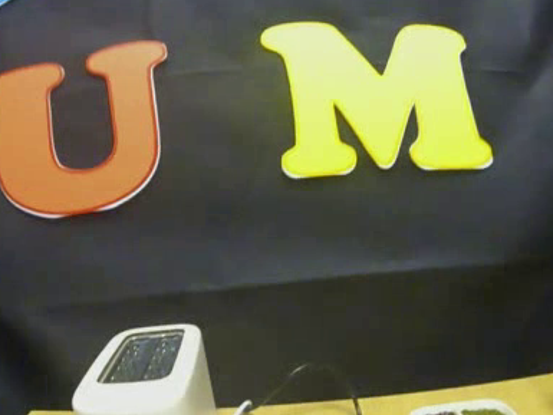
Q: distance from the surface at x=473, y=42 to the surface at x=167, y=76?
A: roughly 0.481 m
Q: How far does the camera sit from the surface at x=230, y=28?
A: roughly 0.642 m
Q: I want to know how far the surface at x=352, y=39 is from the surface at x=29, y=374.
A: roughly 0.777 m
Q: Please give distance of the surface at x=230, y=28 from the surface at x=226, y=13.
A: roughly 0.030 m
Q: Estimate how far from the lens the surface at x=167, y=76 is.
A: roughly 0.635 m
